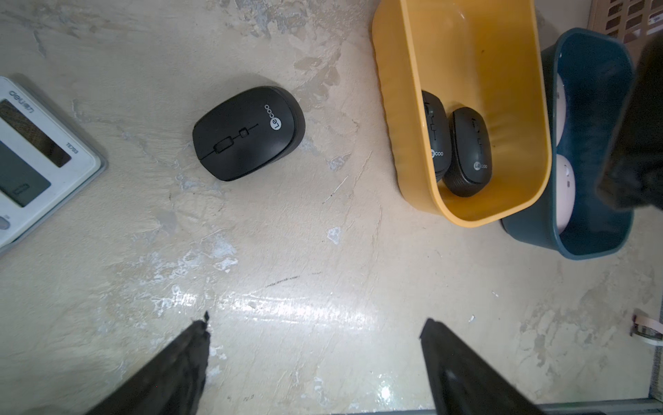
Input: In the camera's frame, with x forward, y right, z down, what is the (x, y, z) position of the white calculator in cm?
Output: (16.0, -18.9, -2.5)
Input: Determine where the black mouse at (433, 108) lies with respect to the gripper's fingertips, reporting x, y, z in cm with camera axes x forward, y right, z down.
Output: (15.0, 11.8, -14.2)
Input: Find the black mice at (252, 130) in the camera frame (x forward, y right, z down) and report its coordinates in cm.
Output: (18.7, -5.6, -5.4)
